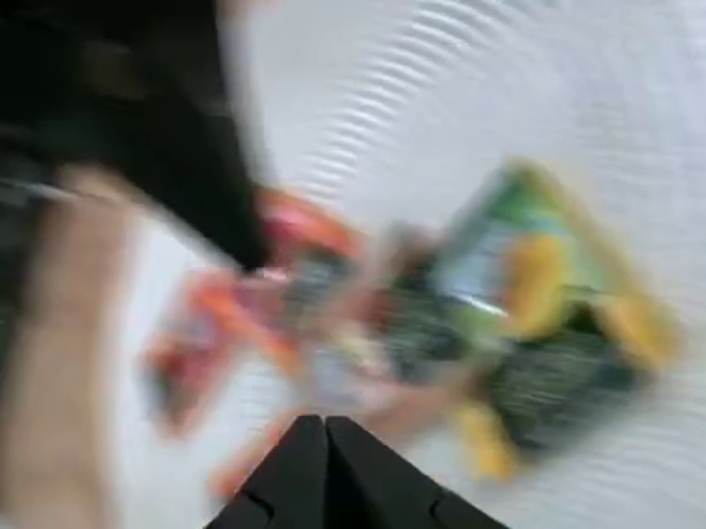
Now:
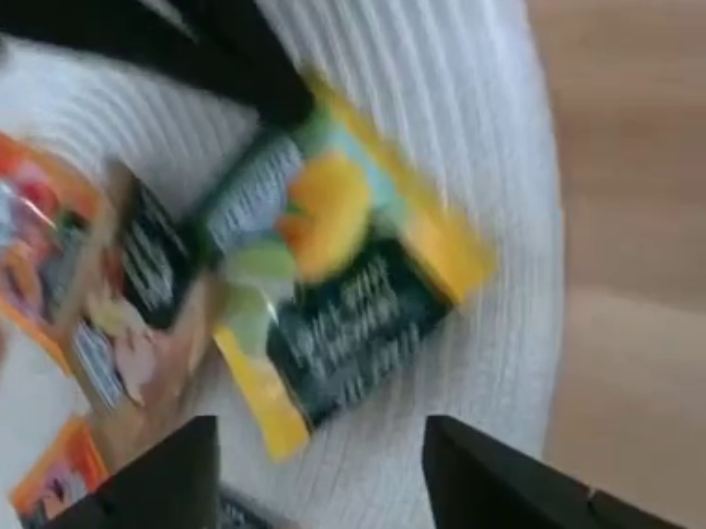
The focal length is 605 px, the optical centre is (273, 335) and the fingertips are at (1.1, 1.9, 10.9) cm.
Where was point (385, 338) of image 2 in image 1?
[587, 397]
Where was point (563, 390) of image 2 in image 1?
out of view
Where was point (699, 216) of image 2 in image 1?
out of view
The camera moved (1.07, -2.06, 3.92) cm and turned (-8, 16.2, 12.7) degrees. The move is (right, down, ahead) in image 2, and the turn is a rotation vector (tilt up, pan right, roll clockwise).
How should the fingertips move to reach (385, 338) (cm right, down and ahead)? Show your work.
Same point in image 1: (587, 397)
Lens distortion: small
Without the rotation = (587, 397) rotated by (8, -16.2, -12.7) degrees = (391, 264)
Parallax in y = 264 − 338 = -74 px
Pixels from centre = 264 − 335 = -71 px
Depth = (focal length × move down − pixels from centre × move ahead) ÷ parallax = (605 × (-2.06) − (-71) × 3.92) ÷ (-74) = (-1246.3 − (-278.32)) ÷ (-74) = -967.98 ÷ (-74) = 13.1 cm
Right of the camera = (x − centre x) × depth ÷ focal length = (385 − 273) × 13.1 ÷ 605 = 2.4 cm
Down from the camera = (y − centre y) × depth ÷ focal length = (338 − 335) × 13.1 ÷ 605 = 0.1 cm
Offset = (right, down, depth) − fingertips = (2.4, 0.1, 13.1) − (1.1, 1.9, 10.9) = (1.3, -1.8, 2.2) cm
Is that point where the fingertips would close? no
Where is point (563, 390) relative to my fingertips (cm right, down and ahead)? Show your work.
Same point in image 1: out of view, so can't triangulate
Depth by eye ≈ 11.9 cm
Right of the camera = (x − centre x) × depth ÷ focal length = (563 − 273) × 11.9 ÷ 605 = 5.7 cm
Down from the camera = (y − centre y) × depth ÷ focal length = (390 − 335) × 11.9 ÷ 605 = 1.1 cm
Offset = (right, down, depth) − fingertips = (5.7, 1.1, 11.9) − (1.1, 1.9, 10.9) = (4.6, -0.8, 1.0) cm
Is that point where the fingertips would close? maybe
